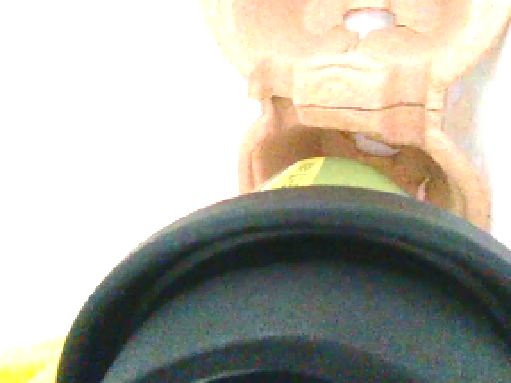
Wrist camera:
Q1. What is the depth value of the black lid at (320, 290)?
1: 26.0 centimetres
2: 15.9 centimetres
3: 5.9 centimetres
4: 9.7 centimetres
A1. 3

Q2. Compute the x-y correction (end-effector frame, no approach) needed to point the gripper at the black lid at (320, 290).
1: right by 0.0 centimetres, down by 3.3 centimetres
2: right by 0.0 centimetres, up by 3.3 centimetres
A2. 2

